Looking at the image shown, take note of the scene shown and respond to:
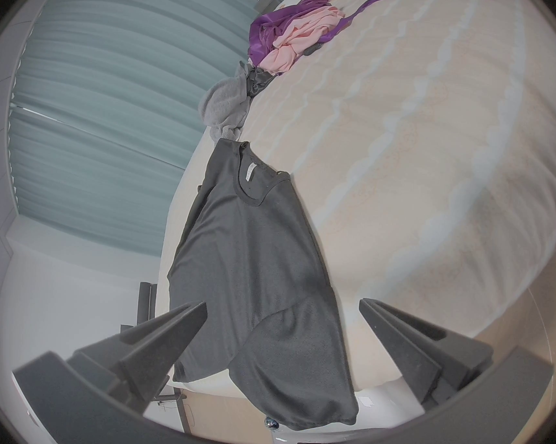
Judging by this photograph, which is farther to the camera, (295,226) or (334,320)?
(295,226)

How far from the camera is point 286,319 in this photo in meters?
0.144

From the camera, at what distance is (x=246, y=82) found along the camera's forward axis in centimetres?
39.9

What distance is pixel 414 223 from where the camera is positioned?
0.294ft

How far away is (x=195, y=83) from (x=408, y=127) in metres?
1.657

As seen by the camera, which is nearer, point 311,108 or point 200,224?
point 311,108

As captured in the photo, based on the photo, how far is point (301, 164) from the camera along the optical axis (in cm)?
18.8

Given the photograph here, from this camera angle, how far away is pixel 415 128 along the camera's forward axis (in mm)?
96

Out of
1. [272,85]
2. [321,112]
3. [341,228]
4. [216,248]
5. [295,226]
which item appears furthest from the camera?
[272,85]

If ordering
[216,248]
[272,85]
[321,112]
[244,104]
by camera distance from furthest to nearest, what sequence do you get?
[244,104], [272,85], [216,248], [321,112]

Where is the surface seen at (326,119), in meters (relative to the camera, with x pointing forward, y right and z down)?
(0.175, 0.057, -0.121)

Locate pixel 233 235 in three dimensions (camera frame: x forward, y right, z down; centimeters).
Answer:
(26.1, -7.0, 2.1)

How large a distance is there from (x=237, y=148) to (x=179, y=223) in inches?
21.89

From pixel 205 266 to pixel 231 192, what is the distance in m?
0.157

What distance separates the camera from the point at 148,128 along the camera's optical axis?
1.164 metres

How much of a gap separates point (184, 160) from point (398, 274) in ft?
6.168

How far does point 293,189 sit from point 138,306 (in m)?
2.680

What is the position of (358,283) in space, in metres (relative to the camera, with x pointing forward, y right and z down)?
(0.108, 0.057, 0.043)

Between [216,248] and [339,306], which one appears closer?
[339,306]

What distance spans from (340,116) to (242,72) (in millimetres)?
450

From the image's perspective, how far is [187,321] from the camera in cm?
7.1

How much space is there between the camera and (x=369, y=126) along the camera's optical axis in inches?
5.11

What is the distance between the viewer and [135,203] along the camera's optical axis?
5.257ft
